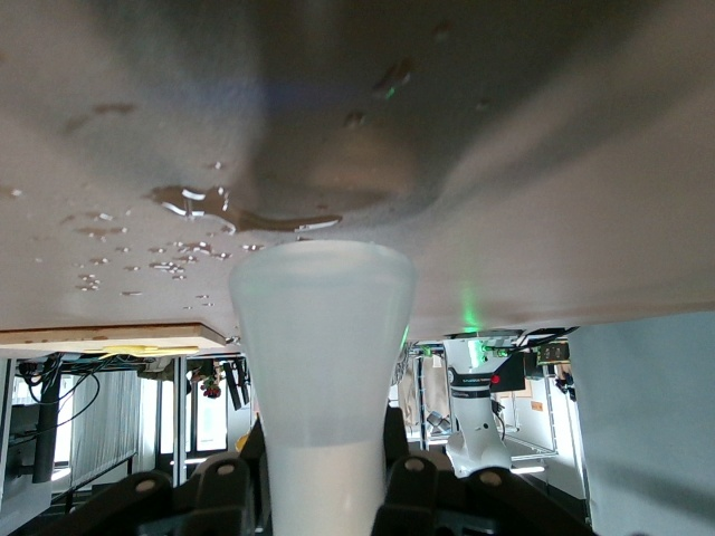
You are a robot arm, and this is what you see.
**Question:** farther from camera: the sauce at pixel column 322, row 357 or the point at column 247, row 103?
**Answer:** The sauce at pixel column 322, row 357 sits farther back.

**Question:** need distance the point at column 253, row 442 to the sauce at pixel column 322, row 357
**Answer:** It comes to 1.4 inches.

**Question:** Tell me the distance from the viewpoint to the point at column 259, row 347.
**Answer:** About 5.1 inches.

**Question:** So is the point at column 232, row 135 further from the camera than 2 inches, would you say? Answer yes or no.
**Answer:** yes

